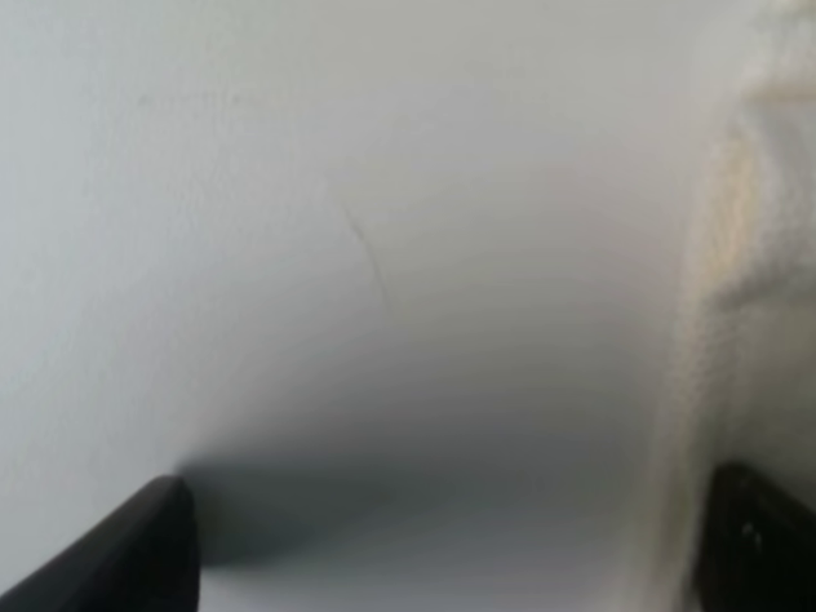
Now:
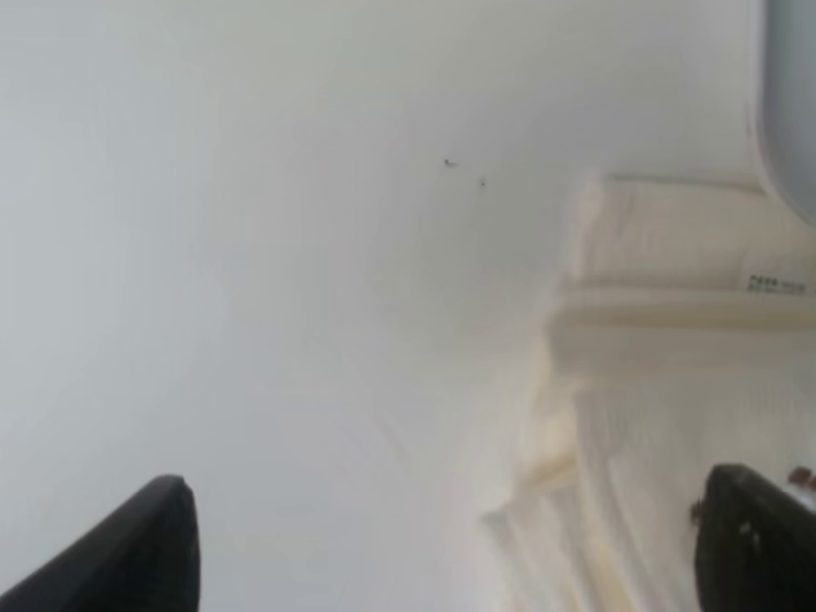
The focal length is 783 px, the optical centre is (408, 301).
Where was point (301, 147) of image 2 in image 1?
out of view
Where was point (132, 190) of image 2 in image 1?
out of view
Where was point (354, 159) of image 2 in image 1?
out of view
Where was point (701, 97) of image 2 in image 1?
out of view
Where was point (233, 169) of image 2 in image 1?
out of view
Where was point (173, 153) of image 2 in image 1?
out of view
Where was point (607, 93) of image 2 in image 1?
out of view
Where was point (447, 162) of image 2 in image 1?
out of view
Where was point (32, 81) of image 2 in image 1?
out of view
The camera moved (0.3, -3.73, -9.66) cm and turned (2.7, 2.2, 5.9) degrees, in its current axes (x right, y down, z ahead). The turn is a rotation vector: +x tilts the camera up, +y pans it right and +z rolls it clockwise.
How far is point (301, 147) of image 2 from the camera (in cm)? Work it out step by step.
Match in image 1: out of view, so can't triangulate
Depth: about 19.6 cm
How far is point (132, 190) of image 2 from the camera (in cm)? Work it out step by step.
Match in image 1: out of view, so can't triangulate
Depth: about 19.7 cm
